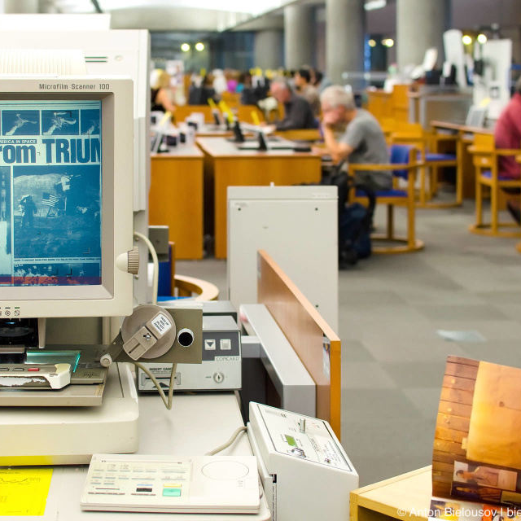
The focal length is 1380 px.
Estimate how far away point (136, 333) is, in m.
2.41
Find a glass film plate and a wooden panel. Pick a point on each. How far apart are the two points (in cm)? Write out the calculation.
Glass film plate: pixel (29, 357), depth ≈ 242.6 cm
Wooden panel: pixel (304, 334), depth ≈ 285.9 cm
Gap across the image ≈ 51.7 cm
Depth gap = 285.9 − 242.6 = 43.3 cm
Straight-line distance = √(gap across the image² + depth gap²) = √(51.7² + 43.3²) = 67.4 cm
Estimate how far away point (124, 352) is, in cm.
244.4
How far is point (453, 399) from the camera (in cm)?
217.3
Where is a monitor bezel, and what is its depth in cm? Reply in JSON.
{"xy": [2, 295], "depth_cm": 235.3}
